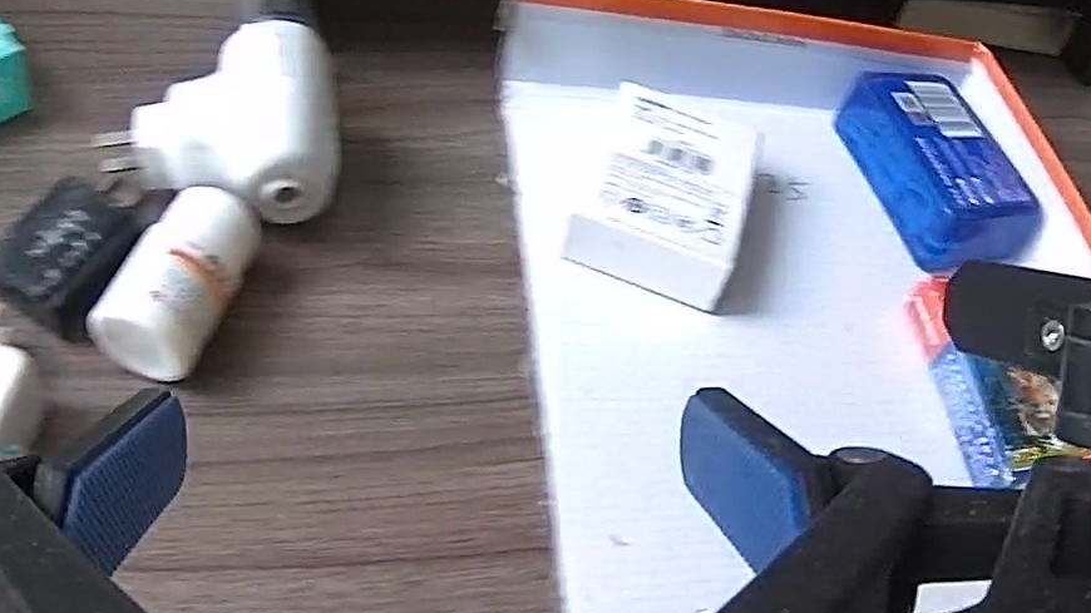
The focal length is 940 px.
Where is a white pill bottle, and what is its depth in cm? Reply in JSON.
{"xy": [158, 315], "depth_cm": 25.7}
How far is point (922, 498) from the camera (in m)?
0.086
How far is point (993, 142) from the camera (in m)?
0.357
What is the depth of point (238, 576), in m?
0.236
